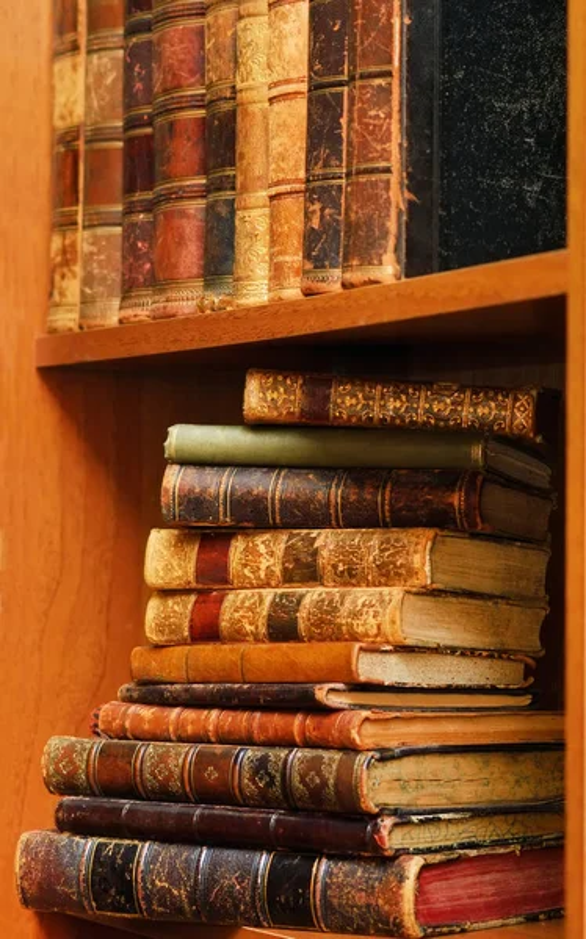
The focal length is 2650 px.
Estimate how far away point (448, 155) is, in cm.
165.7
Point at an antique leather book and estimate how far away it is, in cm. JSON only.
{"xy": [289, 883], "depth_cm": 164.1}
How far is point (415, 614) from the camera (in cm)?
166.5
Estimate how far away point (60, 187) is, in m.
1.924
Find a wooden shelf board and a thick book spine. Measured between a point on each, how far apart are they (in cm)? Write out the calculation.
Wooden shelf board: pixel (342, 321), depth ≈ 164.6 cm
Thick book spine: pixel (227, 825), depth ≈ 168.2 cm
Difference in the image plane ≈ 32.6 cm
Depth difference = 168.2 − 164.6 = 3.6 cm
Distance = √(difference in the image plane² + depth difference²) = √(32.6² + 3.6²) = 32.8 cm
